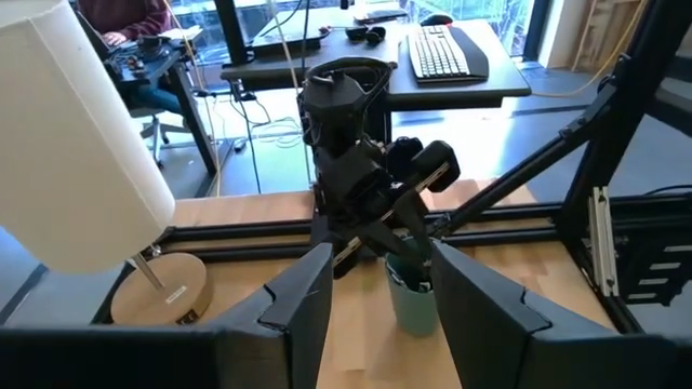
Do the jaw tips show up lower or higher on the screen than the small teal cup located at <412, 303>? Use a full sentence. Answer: In the picture, the jaw tips appear higher than the small teal cup located at <412, 303>.
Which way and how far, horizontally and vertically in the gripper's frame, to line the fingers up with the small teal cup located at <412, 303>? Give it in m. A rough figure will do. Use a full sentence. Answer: The sideways and vertical offset from the gripper's axis to the small teal cup located at <412, 303> is 0.06 meters right and 0.19 meters down.
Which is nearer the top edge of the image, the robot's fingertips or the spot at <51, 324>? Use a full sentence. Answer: The robot's fingertips are closer to the top edge than the spot at <51, 324>.
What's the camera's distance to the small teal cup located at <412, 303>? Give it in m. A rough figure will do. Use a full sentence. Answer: The camera is separated from the small teal cup located at <412, 303> by 0.40 meters.
